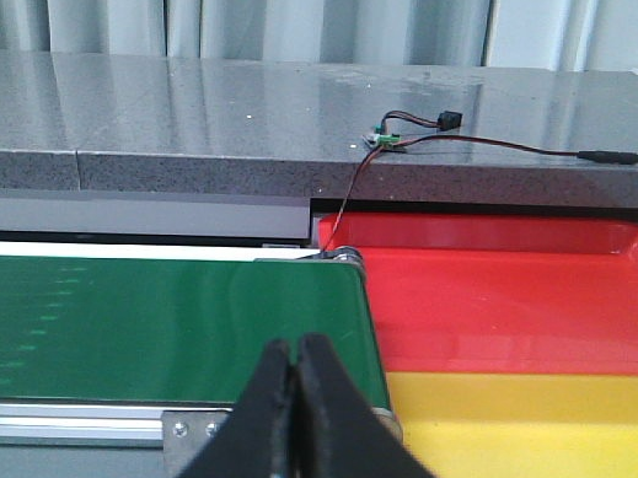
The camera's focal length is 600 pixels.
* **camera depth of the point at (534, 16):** 108 cm
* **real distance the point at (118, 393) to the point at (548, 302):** 37 cm
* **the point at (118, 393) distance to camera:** 29 cm
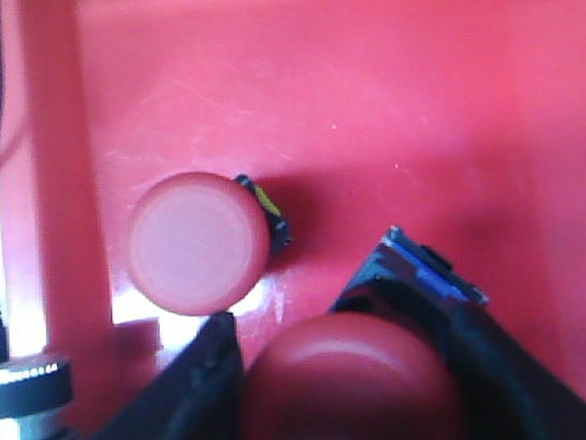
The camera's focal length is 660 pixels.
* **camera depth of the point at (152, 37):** 26 cm
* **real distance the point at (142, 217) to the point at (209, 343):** 8 cm
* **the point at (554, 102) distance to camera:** 25 cm
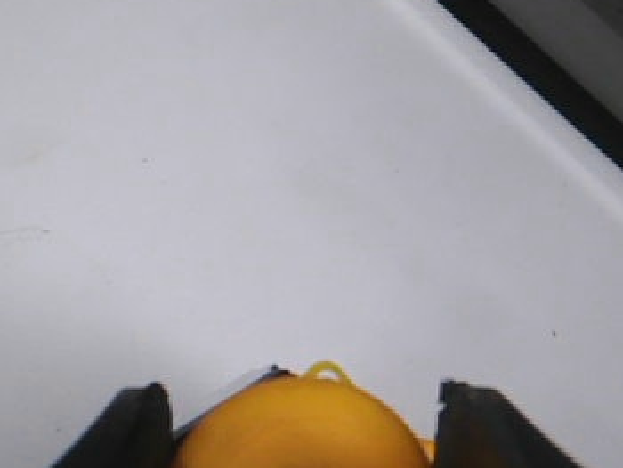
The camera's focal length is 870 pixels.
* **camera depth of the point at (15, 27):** 30 cm
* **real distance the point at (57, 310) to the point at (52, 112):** 7 cm
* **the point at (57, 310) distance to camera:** 28 cm
